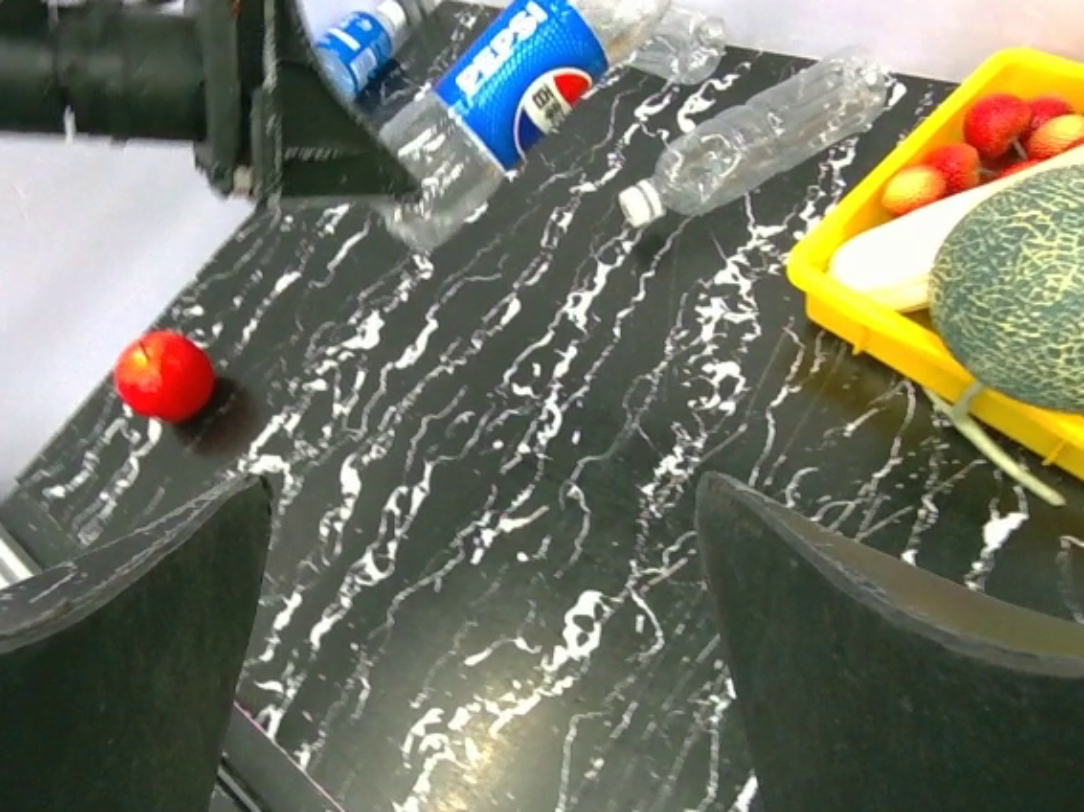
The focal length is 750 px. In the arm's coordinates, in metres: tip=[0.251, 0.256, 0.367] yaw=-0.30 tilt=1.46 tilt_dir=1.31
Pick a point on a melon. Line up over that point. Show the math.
Melon: pixel (1016, 269)
Where the gripper would land: (689, 755)
Gap right in the picture ≈ 0.190 m
Gap up in the picture ≈ 0.169 m
Picture right, in the arm's axes = (cos(yaw), sin(yaw)) = (cos(-0.30), sin(-0.30)) = (0.955, -0.296)
Picture up, in the arm's axes = (-sin(yaw), cos(yaw)) = (0.296, 0.955)
Move = gap right × picture right + gap up × picture up = 0.190 × (0.955, -0.296) + 0.169 × (0.296, 0.955) = (0.231, 0.105) m
Target = tip + move = (0.251, 0.256) + (0.231, 0.105) = (0.482, 0.361) m
Length of the move = √(0.231² + 0.105²) = 0.254 m
Lined up before the move (within 0.02 m)? 0.254 ≥ 0.02, so no
